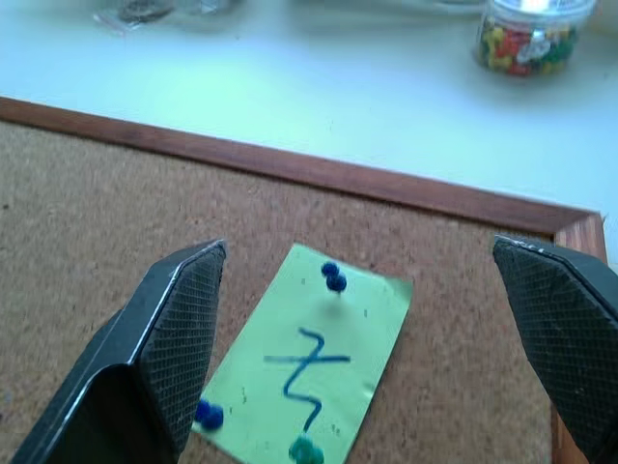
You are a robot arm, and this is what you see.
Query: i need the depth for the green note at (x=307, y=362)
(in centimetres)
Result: 12.5 centimetres
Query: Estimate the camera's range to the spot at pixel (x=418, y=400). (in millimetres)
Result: 117 millimetres
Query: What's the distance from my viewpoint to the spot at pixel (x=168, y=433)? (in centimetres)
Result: 6.4 centimetres
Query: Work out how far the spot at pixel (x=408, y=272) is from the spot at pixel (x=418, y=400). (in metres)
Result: 0.047 metres
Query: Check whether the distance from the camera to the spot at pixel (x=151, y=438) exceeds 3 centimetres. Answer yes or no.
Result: Yes
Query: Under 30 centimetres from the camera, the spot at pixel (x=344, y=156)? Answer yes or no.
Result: Yes
